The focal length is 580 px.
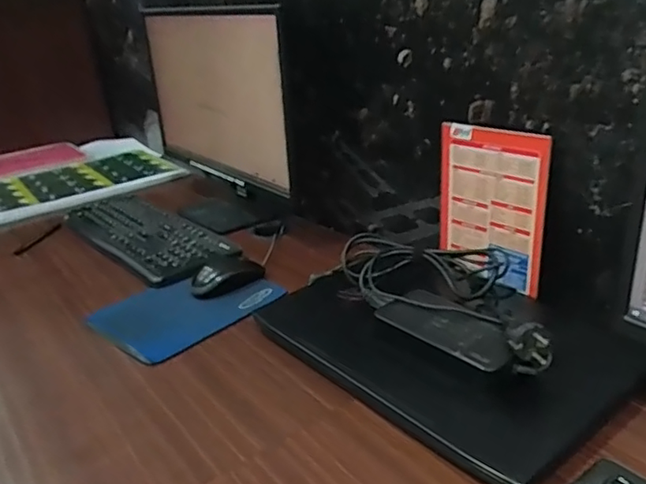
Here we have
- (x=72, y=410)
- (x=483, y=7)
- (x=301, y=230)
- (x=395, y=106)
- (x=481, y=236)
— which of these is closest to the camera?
(x=72, y=410)

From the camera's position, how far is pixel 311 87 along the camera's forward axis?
958 millimetres

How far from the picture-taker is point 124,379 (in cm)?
64.5

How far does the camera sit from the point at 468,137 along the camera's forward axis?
27.76 inches

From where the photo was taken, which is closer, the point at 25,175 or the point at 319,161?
the point at 319,161

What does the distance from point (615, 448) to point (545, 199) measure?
0.28m

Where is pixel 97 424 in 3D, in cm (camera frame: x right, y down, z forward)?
(-21.7, 17.6, 56.5)

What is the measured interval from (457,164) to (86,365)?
50.7cm

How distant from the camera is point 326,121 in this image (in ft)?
3.12

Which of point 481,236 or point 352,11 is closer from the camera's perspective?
point 481,236

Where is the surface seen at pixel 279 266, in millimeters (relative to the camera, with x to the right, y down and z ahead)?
(-65, 37, 873)

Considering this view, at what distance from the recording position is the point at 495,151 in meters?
0.68

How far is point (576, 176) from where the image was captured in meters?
0.63

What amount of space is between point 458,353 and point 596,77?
0.31m

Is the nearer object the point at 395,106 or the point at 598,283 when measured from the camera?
the point at 598,283

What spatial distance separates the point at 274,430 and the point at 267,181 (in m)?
0.50

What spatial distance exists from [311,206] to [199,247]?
0.28m

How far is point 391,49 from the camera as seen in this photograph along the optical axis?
79.9 cm

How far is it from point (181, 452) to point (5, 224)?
0.88 m

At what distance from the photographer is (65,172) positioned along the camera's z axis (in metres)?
1.46

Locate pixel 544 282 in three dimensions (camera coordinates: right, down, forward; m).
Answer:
(0.262, 0.048, 0.680)

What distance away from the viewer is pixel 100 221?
1074 mm

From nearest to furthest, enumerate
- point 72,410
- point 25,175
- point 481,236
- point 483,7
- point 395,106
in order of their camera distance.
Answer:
point 72,410, point 483,7, point 481,236, point 395,106, point 25,175
